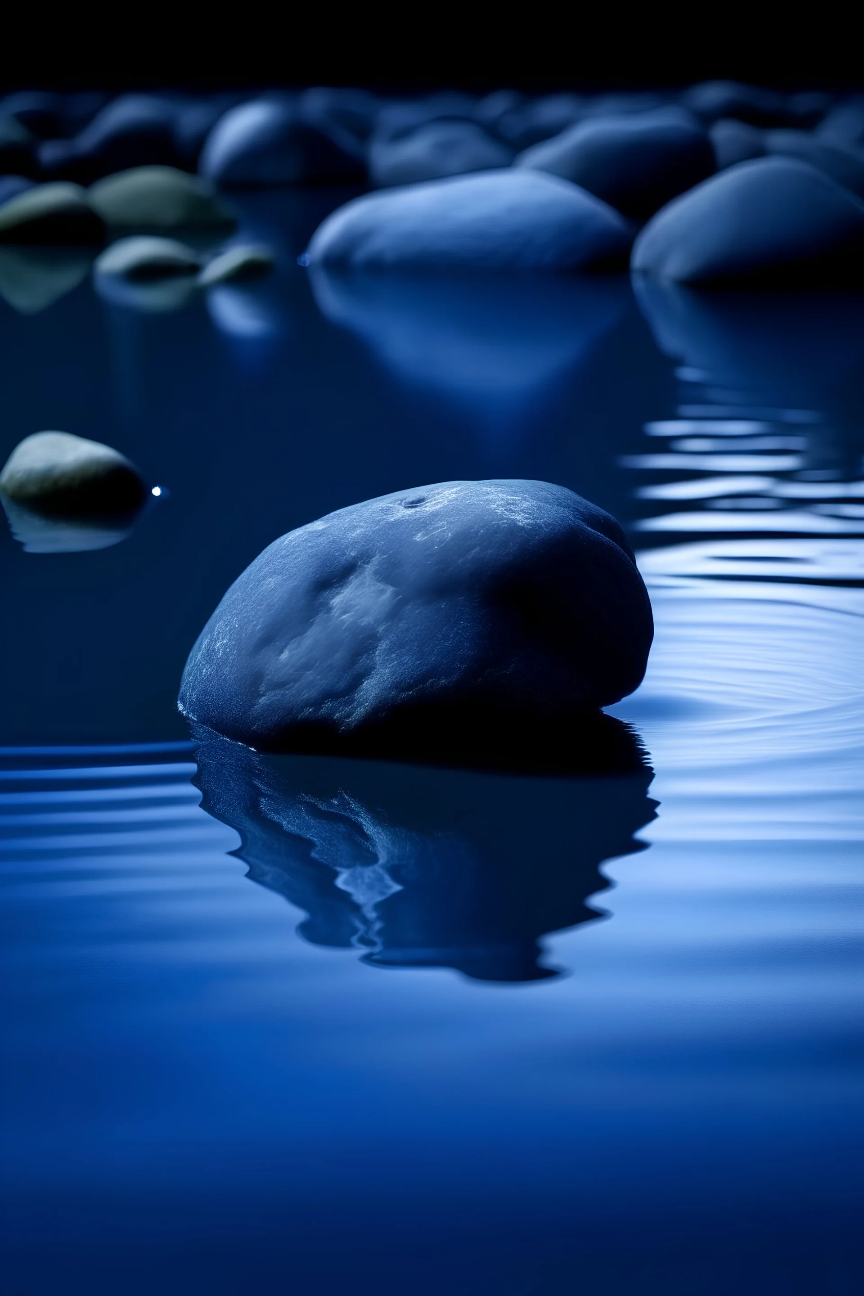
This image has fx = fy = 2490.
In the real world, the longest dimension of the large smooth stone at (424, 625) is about 0.14 meters.
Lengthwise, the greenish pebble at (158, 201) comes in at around 0.10 meters.
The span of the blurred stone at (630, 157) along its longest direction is 0.14 meters.
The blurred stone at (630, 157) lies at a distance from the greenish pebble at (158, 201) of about 0.34 meters.
